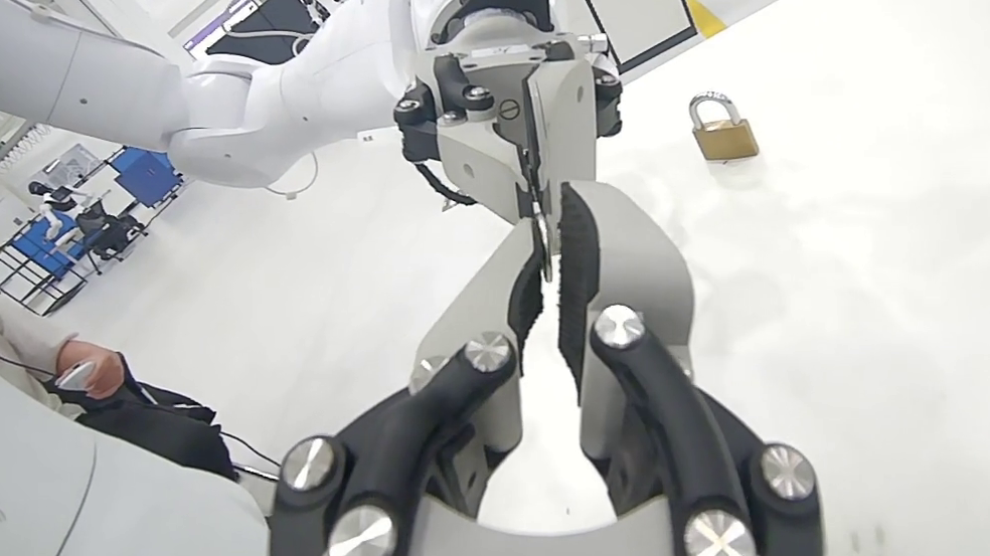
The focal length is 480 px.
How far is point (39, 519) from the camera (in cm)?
23.0
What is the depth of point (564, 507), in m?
0.266
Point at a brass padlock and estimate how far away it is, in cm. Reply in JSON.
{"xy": [724, 140], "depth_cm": 39.3}
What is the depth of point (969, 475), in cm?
18.1
